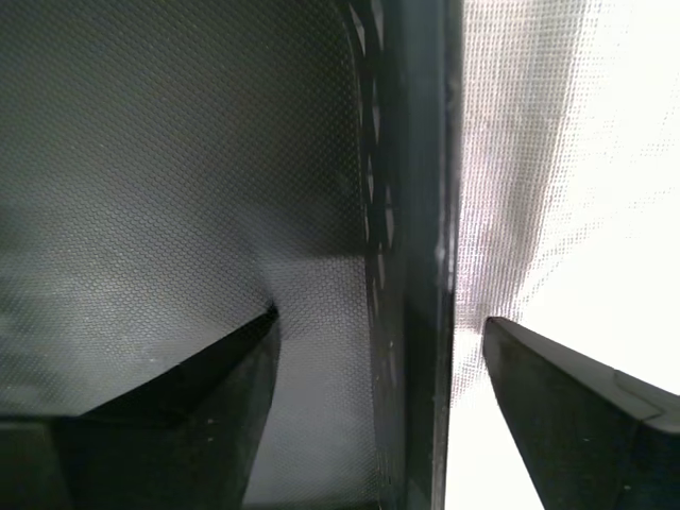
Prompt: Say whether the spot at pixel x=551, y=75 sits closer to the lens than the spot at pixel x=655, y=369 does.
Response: yes

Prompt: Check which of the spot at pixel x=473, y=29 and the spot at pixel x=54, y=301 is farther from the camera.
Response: the spot at pixel x=54, y=301

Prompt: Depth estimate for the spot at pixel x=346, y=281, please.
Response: approx. 10.5 cm

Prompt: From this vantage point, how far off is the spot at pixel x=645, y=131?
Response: approx. 9.1 cm

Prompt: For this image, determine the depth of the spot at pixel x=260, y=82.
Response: approx. 8.6 cm

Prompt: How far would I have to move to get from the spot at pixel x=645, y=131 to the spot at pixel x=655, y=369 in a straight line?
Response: approx. 7.0 cm

